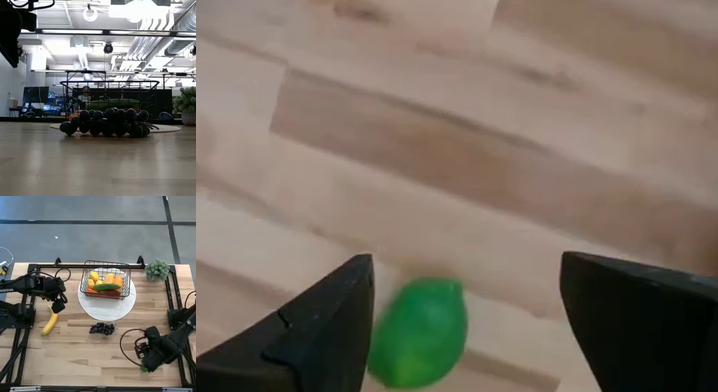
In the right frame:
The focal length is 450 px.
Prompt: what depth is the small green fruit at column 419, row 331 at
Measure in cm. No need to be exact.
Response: ~22 centimeters

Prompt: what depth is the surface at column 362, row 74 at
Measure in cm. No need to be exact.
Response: ~24 centimeters

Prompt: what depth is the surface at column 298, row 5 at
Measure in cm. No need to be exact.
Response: ~23 centimeters

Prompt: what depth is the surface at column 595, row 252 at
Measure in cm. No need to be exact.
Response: ~25 centimeters

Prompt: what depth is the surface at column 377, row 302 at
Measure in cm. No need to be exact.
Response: ~25 centimeters

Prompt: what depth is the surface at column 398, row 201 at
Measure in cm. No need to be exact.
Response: ~25 centimeters

